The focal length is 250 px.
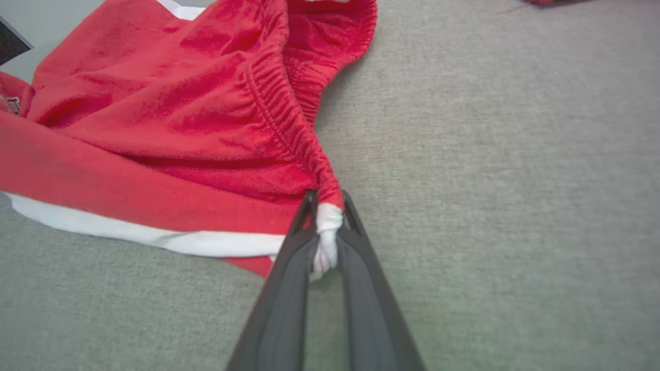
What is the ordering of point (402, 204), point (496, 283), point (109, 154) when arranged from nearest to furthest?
point (496, 283) < point (402, 204) < point (109, 154)

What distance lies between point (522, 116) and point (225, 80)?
151 mm

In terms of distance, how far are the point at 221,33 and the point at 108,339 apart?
0.172m

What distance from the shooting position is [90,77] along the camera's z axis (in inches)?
6.01

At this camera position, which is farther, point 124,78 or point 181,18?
point 181,18

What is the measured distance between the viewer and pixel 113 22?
0.652 feet

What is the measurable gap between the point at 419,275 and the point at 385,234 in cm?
1.9

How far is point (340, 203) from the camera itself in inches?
3.61

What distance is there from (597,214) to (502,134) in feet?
0.150

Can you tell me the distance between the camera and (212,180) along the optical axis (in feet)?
0.396

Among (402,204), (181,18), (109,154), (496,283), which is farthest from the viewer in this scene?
(181,18)

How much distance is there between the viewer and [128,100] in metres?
0.134

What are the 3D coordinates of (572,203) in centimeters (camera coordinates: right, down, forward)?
(9.3, 0.8, 9.1)

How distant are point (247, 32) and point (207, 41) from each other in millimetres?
31

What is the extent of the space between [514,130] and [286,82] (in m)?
0.106

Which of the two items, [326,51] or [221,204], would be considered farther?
[326,51]

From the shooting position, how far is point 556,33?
0.140m

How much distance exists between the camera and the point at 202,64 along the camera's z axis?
155 millimetres

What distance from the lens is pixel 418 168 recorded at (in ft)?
0.360

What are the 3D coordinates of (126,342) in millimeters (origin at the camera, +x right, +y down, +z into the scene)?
(-78, 63, 95)

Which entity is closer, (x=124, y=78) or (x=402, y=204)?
(x=402, y=204)

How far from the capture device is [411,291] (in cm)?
8.5

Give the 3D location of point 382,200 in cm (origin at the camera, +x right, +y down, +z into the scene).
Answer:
(2.3, 0.8, 10.5)
